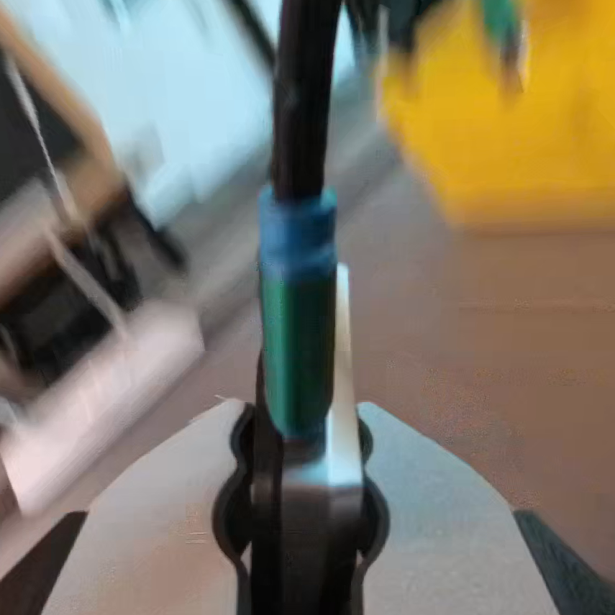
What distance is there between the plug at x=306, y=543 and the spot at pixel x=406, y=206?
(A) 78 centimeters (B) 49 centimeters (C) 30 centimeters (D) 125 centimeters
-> B
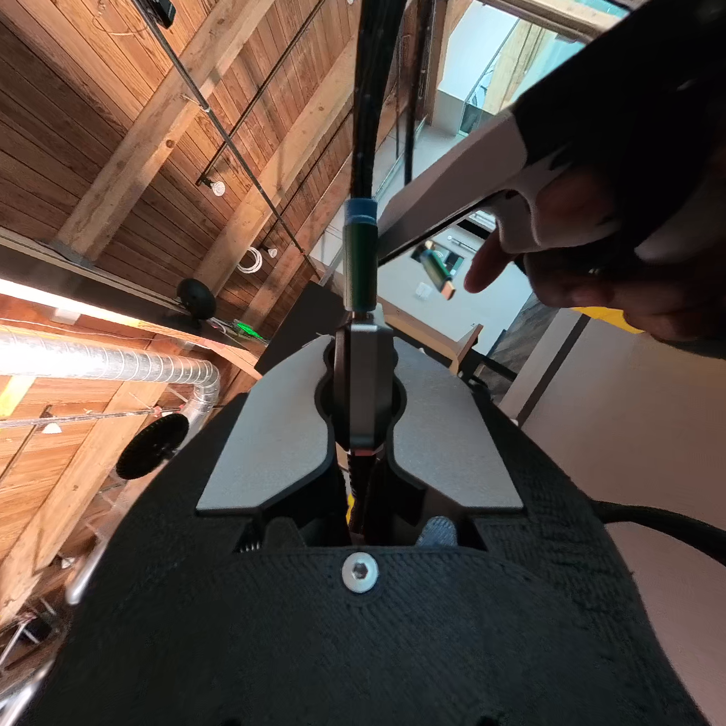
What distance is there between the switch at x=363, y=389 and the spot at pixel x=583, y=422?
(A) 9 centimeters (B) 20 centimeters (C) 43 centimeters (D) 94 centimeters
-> C
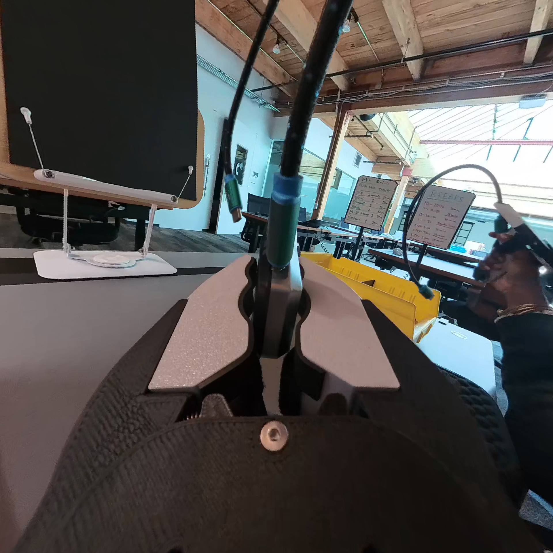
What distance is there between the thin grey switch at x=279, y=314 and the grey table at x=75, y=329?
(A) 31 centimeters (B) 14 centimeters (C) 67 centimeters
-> A
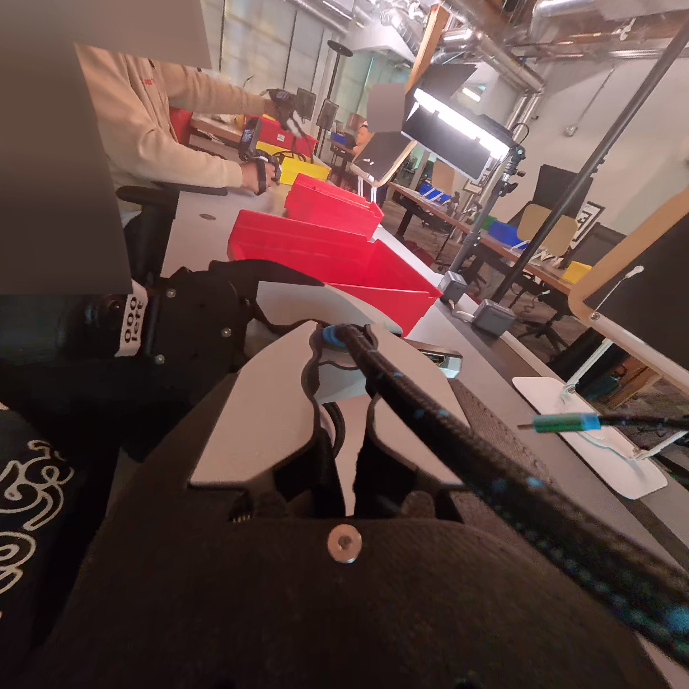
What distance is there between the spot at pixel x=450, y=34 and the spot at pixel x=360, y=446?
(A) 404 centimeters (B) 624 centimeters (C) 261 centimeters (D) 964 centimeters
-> B
